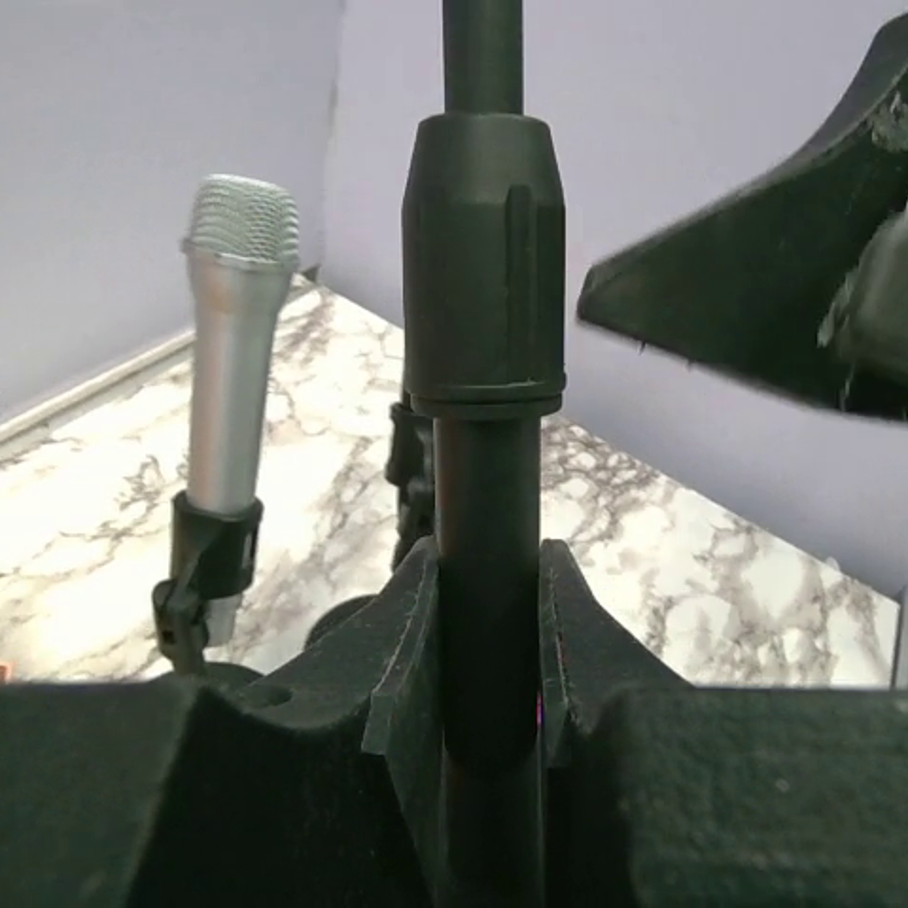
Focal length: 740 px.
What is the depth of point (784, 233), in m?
0.164
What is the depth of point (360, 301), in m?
0.888
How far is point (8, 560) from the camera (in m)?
0.508
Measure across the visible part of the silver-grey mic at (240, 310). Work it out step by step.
Physical size ≈ 15.5 cm
Endpoints: (240, 178), (240, 511)
Apparent size = 511 − 178 = 333 px
